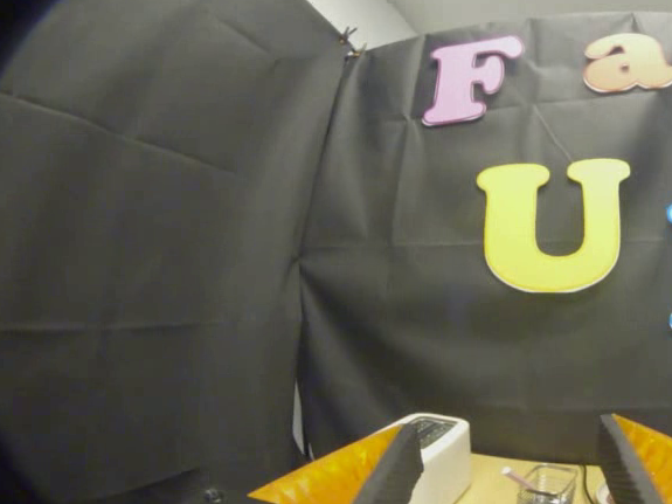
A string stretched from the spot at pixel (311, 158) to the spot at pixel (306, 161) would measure 30 millimeters.
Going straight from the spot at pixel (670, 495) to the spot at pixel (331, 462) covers 112 millimeters.
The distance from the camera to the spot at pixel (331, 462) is 118 millimeters.
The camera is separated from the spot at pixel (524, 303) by 736 millimeters.
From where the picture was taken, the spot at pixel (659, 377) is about 503 millimeters away.
